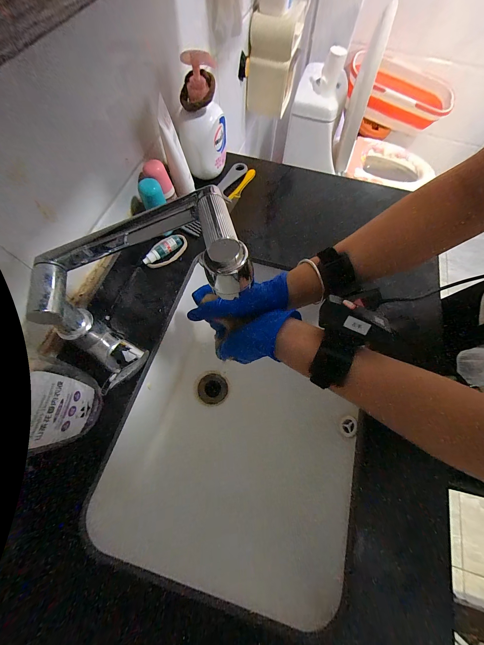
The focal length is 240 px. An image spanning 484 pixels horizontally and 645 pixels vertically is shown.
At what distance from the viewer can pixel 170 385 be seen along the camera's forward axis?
45.7 centimetres

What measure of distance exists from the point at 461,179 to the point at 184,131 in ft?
1.285

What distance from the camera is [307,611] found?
0.821ft

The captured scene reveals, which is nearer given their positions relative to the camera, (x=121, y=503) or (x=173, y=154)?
(x=121, y=503)

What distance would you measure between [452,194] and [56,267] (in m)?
0.424

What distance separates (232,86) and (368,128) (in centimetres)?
104.7

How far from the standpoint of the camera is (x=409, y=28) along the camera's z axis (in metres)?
1.134

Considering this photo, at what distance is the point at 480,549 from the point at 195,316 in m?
1.427

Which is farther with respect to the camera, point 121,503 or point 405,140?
point 405,140

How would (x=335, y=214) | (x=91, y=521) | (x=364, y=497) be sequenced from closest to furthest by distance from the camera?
(x=91, y=521)
(x=364, y=497)
(x=335, y=214)

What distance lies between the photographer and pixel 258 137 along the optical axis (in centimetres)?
116.8

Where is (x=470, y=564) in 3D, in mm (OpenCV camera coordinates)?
(846, 895, 872)

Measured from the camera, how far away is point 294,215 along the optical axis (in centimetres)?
51.4

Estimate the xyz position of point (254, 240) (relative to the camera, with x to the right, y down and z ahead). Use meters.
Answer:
(0.027, -0.184, 0.529)

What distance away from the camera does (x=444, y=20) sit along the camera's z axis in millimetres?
1158

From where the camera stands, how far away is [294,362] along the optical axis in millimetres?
274

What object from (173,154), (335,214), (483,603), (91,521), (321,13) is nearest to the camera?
(91,521)

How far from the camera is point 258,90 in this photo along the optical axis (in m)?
0.697

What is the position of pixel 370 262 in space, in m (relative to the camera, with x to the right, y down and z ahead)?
(0.168, -0.078, 0.307)

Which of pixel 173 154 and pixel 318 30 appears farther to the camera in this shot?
pixel 318 30

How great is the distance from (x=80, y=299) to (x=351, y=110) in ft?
3.959

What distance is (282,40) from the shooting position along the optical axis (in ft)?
2.090

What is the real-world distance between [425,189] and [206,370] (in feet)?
1.436
